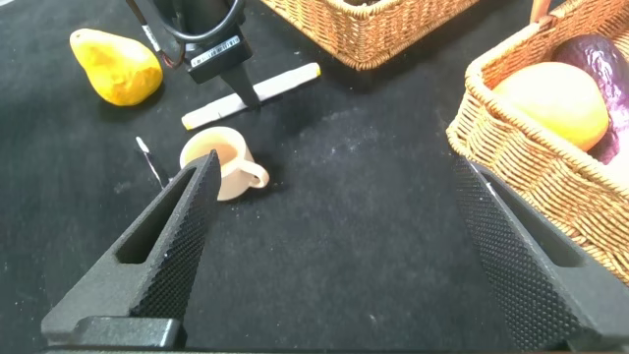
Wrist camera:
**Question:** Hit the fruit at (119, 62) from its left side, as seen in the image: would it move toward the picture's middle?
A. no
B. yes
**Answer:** B

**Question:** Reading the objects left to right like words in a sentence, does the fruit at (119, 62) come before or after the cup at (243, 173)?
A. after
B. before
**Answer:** B

